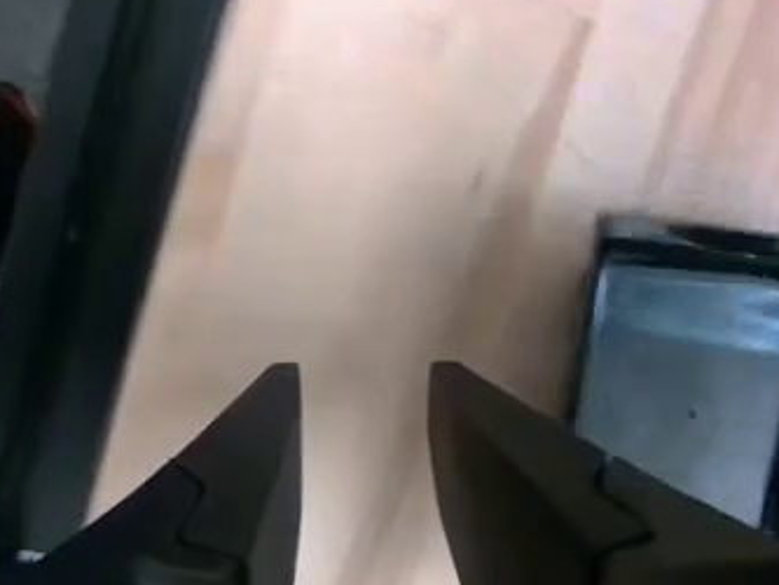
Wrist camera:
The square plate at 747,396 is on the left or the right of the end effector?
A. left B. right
B

